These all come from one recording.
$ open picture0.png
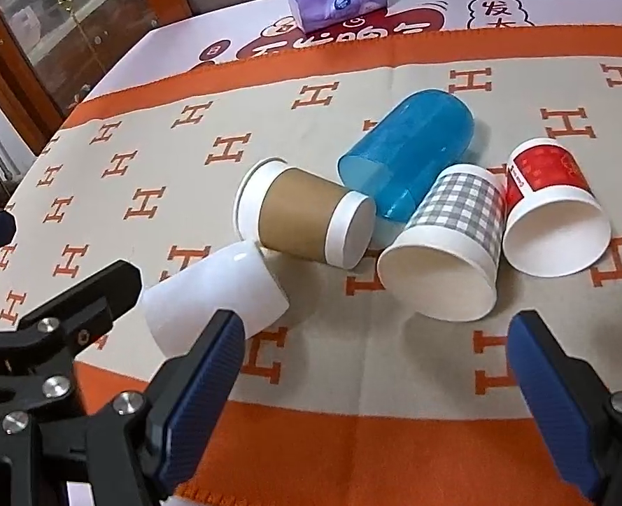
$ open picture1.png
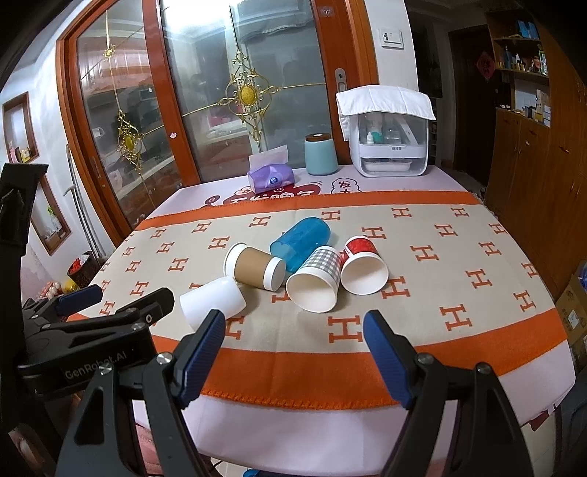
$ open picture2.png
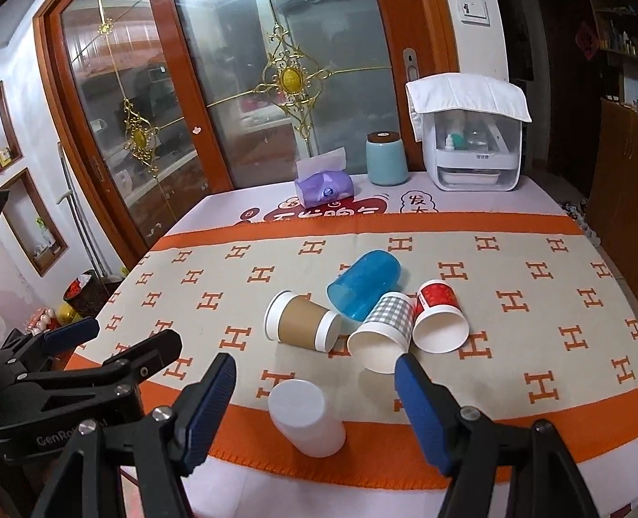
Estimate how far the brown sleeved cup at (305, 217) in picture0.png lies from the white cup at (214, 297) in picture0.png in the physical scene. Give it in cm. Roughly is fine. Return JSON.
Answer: {"value_cm": 8}
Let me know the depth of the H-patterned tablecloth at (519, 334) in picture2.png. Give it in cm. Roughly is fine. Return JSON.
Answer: {"value_cm": 30}
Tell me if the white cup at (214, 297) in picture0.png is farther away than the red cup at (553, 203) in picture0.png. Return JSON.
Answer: {"value": true}
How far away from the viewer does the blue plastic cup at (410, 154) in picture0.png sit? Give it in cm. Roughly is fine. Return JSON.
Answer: {"value_cm": 28}
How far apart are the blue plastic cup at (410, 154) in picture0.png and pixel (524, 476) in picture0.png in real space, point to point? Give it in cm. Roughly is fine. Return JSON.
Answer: {"value_cm": 22}
